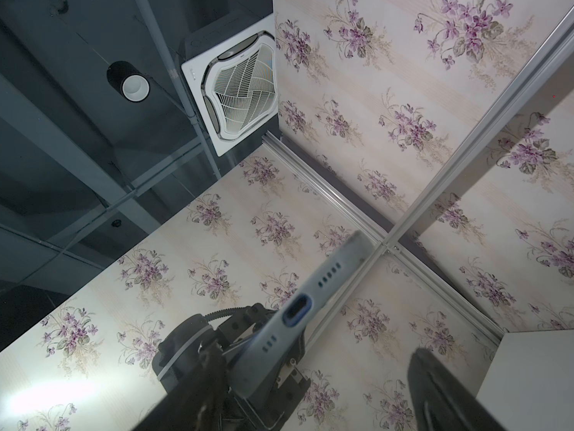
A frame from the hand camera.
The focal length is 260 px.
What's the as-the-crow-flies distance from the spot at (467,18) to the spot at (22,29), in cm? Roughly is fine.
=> 257 cm
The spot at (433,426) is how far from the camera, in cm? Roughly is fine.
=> 7 cm
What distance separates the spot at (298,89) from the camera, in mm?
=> 783 mm
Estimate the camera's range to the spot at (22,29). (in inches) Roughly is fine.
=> 72 in
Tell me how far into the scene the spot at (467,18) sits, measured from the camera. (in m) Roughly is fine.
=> 0.36 m
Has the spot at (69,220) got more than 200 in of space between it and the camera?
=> no
